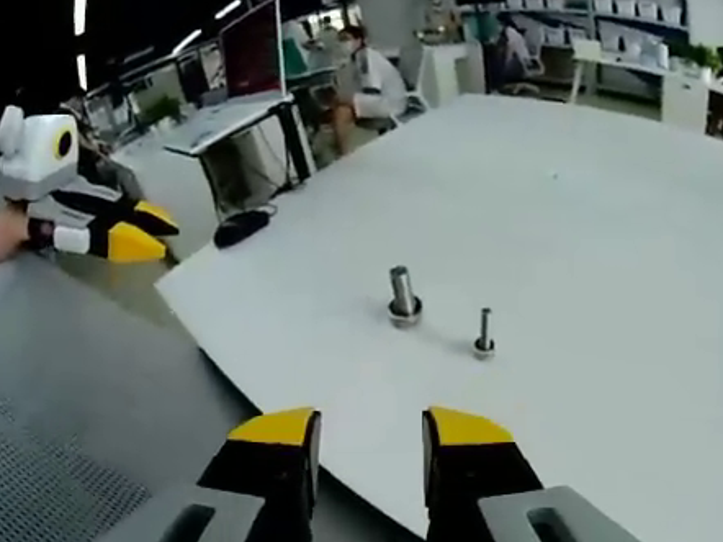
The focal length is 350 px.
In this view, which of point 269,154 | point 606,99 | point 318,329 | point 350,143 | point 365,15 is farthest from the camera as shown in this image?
point 365,15

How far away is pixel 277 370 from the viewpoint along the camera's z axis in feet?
1.160

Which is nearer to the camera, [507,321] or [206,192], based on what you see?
[507,321]

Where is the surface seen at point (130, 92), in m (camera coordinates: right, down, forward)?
(-3.379, -2.574, 3.717)

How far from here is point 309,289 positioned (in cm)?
45.3

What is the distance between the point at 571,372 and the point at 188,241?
2356 millimetres

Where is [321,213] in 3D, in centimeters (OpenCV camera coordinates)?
(-7.2, -10.3, 61.4)

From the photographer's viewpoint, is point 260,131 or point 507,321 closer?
point 507,321

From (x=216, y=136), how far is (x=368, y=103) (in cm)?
202.5

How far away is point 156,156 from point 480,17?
382.0 centimetres

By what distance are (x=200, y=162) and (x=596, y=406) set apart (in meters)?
2.472

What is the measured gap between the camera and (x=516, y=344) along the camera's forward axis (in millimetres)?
313

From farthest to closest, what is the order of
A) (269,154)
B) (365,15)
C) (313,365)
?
1. (365,15)
2. (269,154)
3. (313,365)

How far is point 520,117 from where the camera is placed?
33.71 inches

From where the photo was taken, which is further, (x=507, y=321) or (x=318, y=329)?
(x=318, y=329)

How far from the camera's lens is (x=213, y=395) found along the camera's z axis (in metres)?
0.365

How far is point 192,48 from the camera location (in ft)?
13.134

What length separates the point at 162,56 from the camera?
3859 mm

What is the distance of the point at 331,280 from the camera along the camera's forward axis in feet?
1.496

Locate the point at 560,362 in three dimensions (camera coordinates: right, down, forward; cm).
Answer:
(18.9, 8.8, 28.3)

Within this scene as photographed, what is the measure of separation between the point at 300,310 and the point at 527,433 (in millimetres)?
293

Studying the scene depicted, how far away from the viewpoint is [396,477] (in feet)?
0.789

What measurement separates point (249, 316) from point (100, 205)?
237 millimetres
